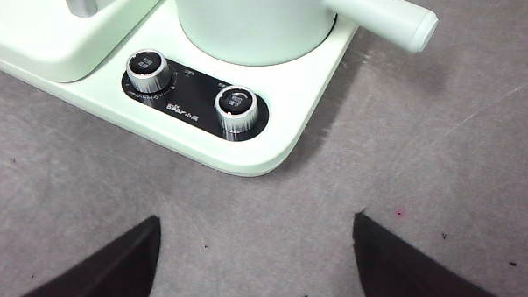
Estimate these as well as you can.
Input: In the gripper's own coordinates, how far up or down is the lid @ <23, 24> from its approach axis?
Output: 0.036 meters up
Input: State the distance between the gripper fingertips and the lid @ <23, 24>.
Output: 0.315 meters
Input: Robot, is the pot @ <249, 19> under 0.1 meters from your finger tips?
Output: no
